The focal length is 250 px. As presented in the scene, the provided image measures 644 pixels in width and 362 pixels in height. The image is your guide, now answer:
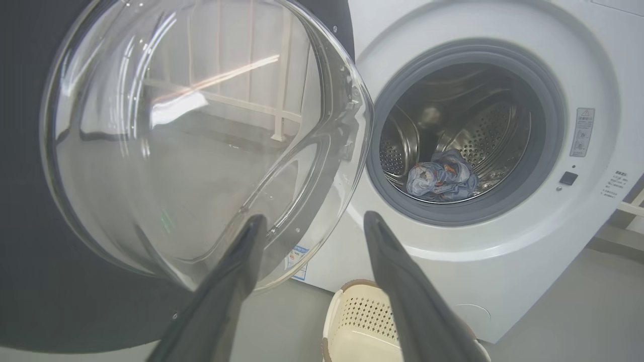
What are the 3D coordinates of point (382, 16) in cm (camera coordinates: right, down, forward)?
(8.8, -23.4, 35.3)

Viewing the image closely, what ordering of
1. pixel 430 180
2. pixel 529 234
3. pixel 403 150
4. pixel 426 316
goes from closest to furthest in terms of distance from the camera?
1. pixel 426 316
2. pixel 529 234
3. pixel 430 180
4. pixel 403 150

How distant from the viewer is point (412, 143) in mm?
731

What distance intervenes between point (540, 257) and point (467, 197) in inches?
6.49

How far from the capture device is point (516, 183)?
434 mm

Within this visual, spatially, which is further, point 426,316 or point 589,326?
point 589,326

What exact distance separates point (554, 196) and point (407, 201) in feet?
0.82

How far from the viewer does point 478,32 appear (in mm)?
348

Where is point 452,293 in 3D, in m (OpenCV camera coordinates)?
(0.285, 0.260, 0.530)

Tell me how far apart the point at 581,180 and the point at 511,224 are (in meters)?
0.13

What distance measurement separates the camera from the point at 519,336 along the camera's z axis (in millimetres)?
604

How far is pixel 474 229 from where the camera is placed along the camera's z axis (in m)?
0.48

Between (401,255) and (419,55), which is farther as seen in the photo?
(419,55)

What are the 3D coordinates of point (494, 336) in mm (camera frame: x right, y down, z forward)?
(400, 374, 549)

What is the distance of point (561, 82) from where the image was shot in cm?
34.6

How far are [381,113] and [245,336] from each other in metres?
0.53

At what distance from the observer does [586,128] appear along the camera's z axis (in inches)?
14.22

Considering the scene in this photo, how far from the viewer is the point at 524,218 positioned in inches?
17.49

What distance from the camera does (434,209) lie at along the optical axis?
1.665 feet

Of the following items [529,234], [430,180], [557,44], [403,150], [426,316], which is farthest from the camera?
[403,150]

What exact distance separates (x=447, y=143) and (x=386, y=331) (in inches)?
20.84

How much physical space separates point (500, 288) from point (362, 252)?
29.2cm
